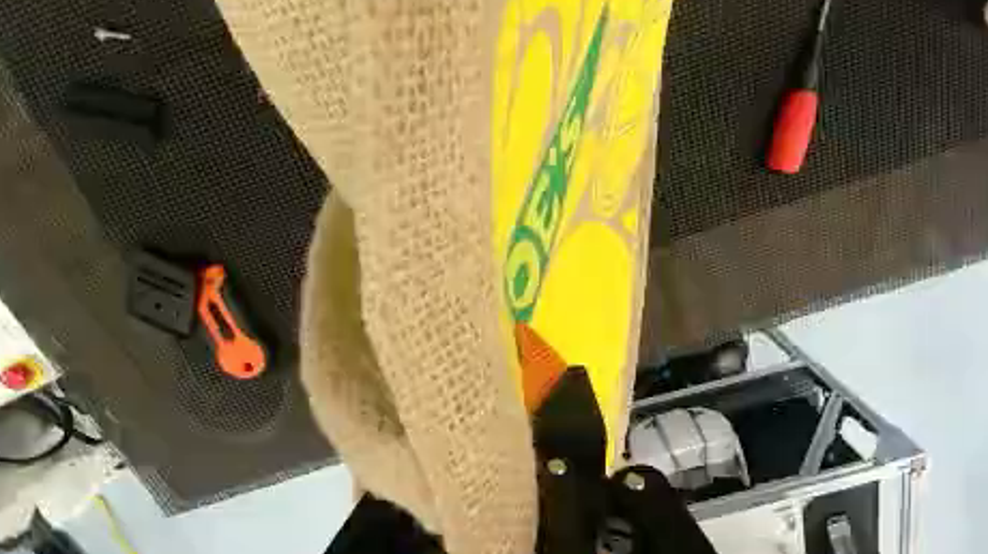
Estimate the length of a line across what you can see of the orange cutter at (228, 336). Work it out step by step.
Physical size ≈ 9.9 cm
Edge pixels: (198, 274), (249, 378)
Apparent size = √((249 − 198)² + (378 − 274)²) = 116 px
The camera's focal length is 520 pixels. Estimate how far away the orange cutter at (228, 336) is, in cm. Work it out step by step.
Distance = focal length × physical size / apparent size = 520 × 9.9 / 116 = 44.4 cm
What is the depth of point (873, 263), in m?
0.476
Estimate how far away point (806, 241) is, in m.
0.464
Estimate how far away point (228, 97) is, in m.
0.387
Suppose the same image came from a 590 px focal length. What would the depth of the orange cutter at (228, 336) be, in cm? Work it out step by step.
Distance = focal length × physical size / apparent size = 590 × 9.9 / 116 = 50.4 cm
